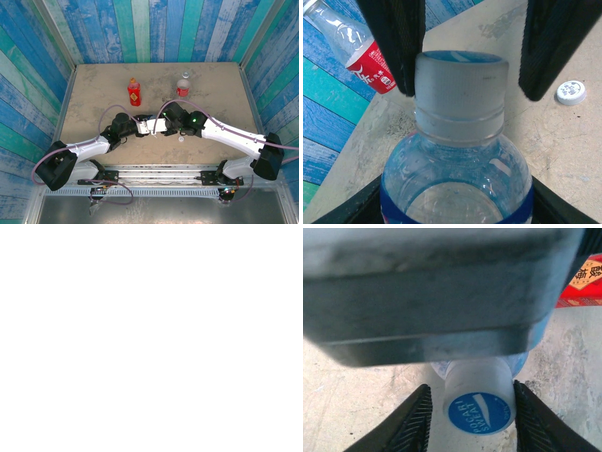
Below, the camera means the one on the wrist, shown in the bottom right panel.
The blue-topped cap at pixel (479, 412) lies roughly 13 millimetres from the fingertips.
